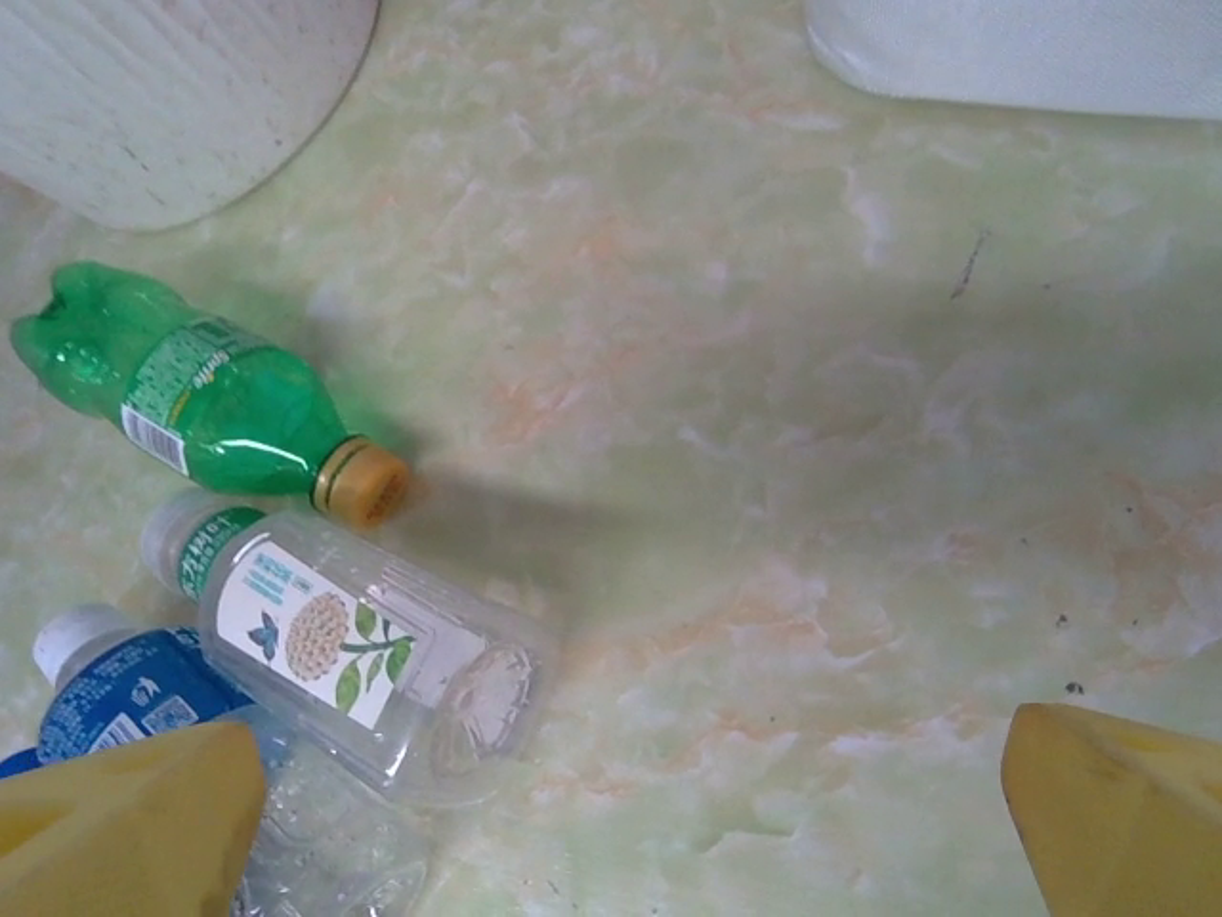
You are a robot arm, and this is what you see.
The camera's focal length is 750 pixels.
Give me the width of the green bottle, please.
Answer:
2.2 inches
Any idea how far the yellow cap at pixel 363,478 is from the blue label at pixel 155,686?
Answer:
3.6 inches
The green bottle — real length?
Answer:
6.2 inches
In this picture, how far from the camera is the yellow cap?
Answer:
10.3 inches
